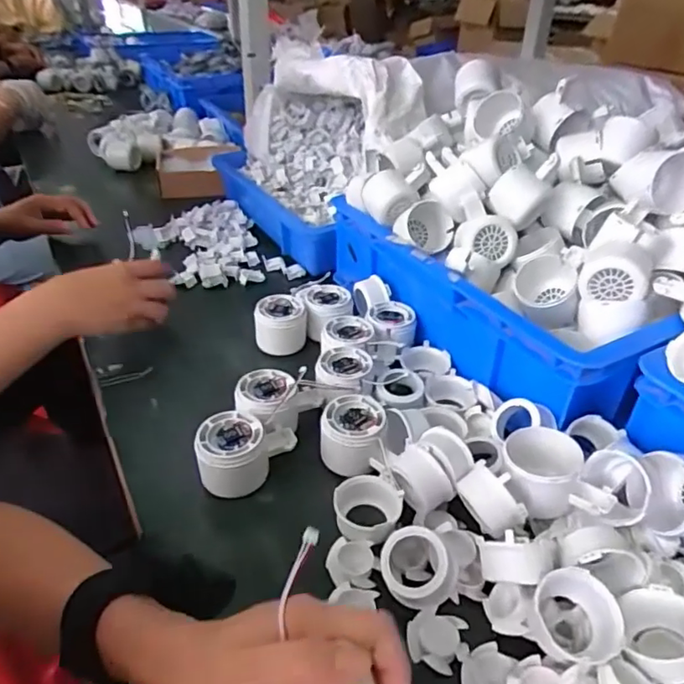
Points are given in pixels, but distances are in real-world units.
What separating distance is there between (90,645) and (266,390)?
0.820 ft

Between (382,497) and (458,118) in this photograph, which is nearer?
(382,497)

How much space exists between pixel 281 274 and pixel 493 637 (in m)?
0.548

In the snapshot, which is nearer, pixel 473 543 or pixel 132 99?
pixel 473 543

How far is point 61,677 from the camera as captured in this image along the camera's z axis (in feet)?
3.088

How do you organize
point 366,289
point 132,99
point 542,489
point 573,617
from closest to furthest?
point 573,617 → point 542,489 → point 366,289 → point 132,99

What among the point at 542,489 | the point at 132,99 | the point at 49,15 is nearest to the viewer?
the point at 542,489

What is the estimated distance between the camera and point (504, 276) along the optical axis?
59.7 centimetres

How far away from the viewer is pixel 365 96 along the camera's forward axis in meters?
0.730

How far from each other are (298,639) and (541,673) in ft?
0.596

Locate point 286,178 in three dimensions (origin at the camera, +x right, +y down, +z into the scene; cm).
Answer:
(-8.9, -26.3, 89.4)

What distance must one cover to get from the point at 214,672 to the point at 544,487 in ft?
0.871

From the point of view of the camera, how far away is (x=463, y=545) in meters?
0.415

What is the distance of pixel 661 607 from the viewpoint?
1.200ft

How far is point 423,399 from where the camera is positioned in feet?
1.800

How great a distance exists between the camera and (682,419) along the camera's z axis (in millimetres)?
423

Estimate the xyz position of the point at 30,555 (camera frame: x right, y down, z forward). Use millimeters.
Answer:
(-191, 131, 343)

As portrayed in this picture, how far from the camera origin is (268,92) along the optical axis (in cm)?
93.8

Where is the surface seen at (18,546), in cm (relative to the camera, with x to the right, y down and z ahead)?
(-20.0, 12.7, 34.5)

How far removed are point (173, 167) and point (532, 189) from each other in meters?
0.710

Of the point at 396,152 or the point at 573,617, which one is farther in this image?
the point at 396,152

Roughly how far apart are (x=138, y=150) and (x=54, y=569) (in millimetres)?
975

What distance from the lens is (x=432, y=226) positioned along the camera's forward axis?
63.7 cm
